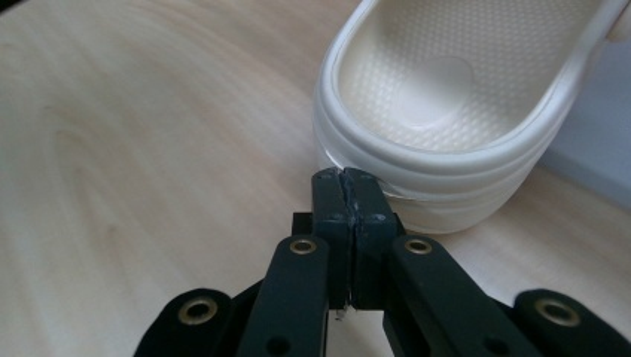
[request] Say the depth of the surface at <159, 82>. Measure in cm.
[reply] The depth is 20.6 cm.
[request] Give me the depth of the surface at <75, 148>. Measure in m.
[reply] It's roughly 0.191 m from the lens.
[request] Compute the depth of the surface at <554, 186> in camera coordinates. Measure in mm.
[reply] Its depth is about 143 mm.
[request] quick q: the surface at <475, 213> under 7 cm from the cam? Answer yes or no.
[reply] No.
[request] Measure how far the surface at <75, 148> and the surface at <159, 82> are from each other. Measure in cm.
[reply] Just about 6.3 cm.
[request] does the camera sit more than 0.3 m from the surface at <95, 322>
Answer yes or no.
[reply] No.
